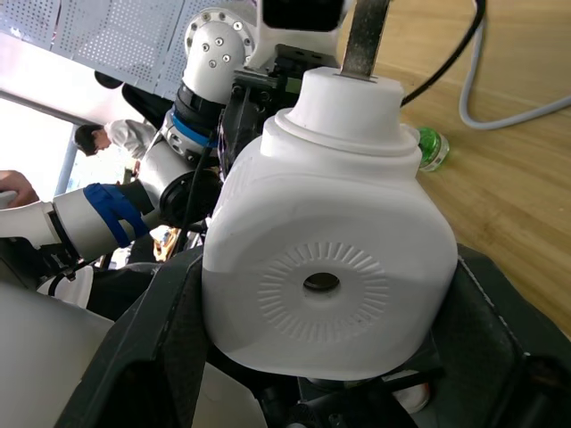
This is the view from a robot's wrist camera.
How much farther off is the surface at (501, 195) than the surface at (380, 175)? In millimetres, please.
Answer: 245 millimetres
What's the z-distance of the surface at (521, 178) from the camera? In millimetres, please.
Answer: 305 millimetres
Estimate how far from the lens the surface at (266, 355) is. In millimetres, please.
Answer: 90 millimetres
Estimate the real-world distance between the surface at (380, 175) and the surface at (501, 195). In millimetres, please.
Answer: 304 millimetres
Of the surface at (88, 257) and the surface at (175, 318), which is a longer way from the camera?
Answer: the surface at (88, 257)
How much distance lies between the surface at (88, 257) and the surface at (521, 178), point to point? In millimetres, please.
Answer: 394 millimetres
